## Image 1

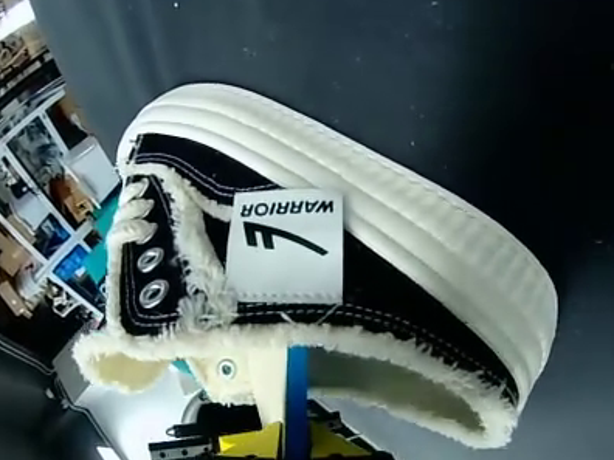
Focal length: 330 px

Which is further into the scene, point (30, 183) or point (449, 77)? point (30, 183)
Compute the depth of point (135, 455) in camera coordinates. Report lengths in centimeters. 255.0 cm
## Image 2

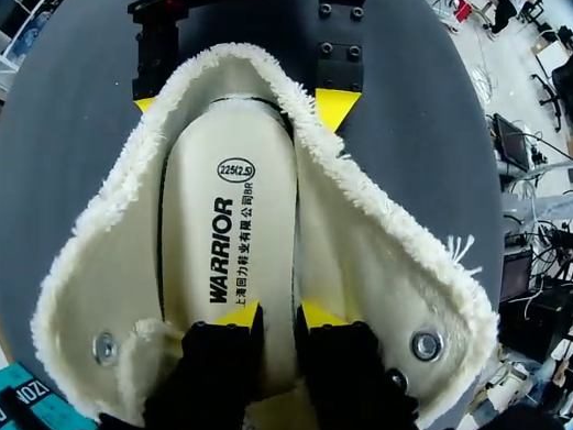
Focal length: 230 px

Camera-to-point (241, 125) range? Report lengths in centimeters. 10.1 cm
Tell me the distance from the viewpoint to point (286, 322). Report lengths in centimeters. 9.9 cm
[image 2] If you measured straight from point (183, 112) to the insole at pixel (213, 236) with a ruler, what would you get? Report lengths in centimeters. 5.8 cm
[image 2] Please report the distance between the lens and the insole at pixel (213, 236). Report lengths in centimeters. 9.6 cm
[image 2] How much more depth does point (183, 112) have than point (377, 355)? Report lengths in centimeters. 2.6 cm
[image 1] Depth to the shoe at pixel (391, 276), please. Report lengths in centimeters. 8.7 cm
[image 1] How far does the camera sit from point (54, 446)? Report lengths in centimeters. 220.9 cm
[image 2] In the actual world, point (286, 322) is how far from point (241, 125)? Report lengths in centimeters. 9.3 cm
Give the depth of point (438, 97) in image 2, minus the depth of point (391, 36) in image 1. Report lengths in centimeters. 5.2 cm
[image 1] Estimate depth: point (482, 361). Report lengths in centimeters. 7.2 cm
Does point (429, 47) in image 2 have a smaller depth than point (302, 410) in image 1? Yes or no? no
